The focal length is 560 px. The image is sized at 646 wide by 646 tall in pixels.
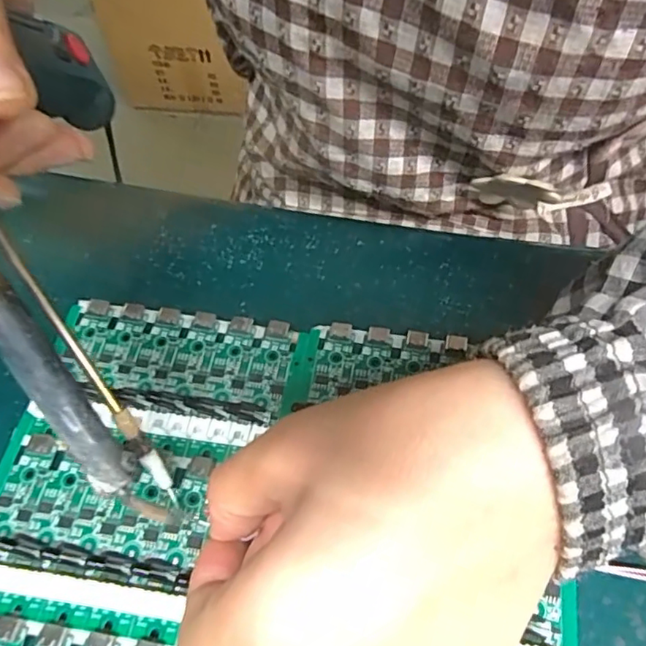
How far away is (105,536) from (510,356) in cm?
15.5

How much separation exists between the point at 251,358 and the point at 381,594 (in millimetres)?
133

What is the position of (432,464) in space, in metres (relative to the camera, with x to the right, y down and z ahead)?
(0.024, 0.031, 0.118)

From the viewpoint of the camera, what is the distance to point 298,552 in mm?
118

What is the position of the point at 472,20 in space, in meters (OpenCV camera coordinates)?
(0.049, -0.096, 0.188)

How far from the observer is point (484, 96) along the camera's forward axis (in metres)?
0.21

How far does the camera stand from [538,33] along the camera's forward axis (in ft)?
0.61

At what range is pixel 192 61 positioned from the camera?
1.32 m

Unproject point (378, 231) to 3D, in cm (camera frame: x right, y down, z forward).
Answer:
(2.8, -4.2, 27.0)

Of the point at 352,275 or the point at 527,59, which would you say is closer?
the point at 527,59

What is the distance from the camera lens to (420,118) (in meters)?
0.23

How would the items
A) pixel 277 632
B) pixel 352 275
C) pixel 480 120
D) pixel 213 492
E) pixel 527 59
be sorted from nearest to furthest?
1. pixel 277 632
2. pixel 213 492
3. pixel 527 59
4. pixel 480 120
5. pixel 352 275

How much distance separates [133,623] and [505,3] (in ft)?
0.77

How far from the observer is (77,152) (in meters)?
0.22

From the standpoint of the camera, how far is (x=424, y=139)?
24.8 cm

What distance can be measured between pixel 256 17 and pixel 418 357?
0.14 meters

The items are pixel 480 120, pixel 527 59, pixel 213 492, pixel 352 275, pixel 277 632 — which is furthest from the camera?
pixel 352 275

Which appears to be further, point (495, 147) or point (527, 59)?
point (495, 147)

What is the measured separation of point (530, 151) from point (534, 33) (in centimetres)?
4.9

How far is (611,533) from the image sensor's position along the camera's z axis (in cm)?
12.0

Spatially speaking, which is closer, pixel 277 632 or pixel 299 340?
pixel 277 632

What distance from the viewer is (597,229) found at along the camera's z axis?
11.60 inches

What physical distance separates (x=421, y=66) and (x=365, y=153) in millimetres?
50
